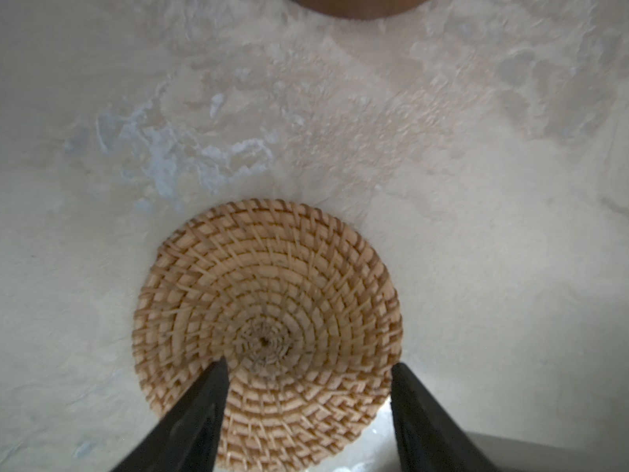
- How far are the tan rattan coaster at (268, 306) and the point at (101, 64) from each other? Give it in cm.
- 10.6 cm
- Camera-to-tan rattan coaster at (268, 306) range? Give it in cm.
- 10.6 cm
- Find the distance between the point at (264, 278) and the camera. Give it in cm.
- 10.5 cm
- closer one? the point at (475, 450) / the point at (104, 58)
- the point at (475, 450)
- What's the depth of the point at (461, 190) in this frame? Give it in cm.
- 10.8 cm
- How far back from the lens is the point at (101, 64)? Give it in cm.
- 9.4 cm
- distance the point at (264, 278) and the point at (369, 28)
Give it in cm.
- 9.9 cm
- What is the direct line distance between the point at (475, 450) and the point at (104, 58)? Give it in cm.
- 15.9 cm
